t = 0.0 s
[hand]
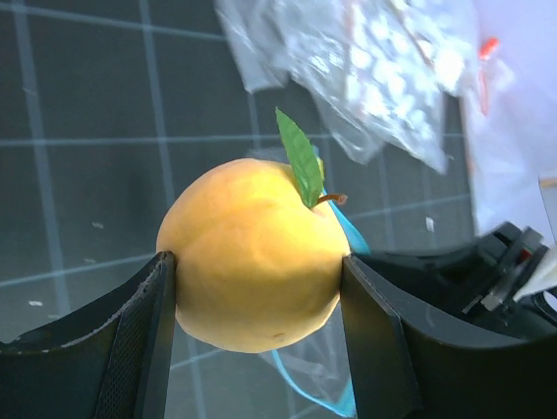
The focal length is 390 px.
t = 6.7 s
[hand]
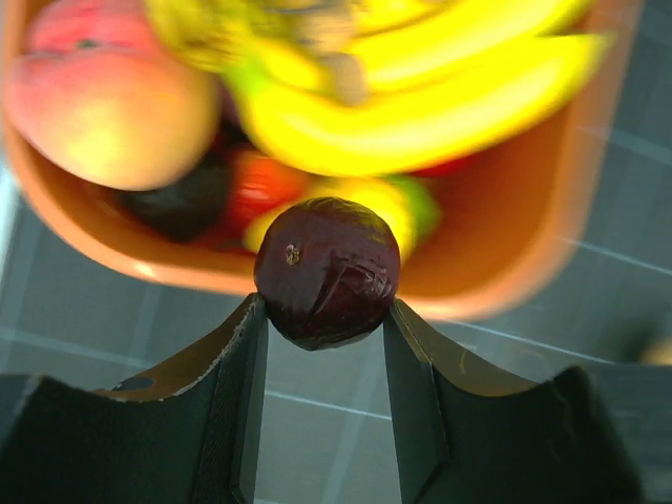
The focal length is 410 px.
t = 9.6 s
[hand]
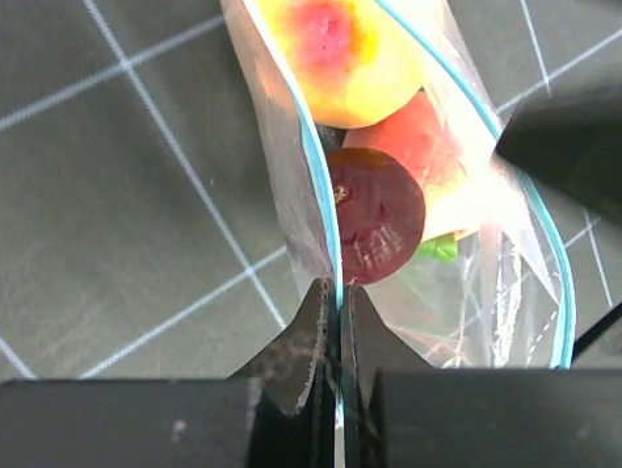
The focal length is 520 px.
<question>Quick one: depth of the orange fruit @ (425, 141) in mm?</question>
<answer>197</answer>
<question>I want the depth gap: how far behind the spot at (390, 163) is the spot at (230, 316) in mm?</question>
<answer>74</answer>
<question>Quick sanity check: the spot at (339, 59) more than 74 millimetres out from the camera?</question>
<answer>Yes.</answer>
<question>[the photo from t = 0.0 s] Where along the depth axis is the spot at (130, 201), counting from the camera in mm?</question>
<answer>347</answer>
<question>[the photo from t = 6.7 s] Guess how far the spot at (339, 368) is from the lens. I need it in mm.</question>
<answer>384</answer>
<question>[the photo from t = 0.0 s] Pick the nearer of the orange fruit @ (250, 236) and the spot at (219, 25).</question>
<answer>orange fruit @ (250, 236)</answer>
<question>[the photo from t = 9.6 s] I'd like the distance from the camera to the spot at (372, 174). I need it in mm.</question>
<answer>181</answer>
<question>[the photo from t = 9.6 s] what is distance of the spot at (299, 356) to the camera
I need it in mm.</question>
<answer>90</answer>
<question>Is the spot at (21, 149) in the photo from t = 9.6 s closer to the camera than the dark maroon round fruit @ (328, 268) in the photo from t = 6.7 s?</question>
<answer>No.</answer>
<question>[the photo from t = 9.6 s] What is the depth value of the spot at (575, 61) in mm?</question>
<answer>310</answer>
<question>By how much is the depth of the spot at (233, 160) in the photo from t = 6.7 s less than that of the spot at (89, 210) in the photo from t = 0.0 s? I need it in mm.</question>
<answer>100</answer>
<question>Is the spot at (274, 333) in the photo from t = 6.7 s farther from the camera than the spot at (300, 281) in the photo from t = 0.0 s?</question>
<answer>Yes.</answer>
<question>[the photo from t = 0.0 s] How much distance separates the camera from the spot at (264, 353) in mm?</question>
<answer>421</answer>
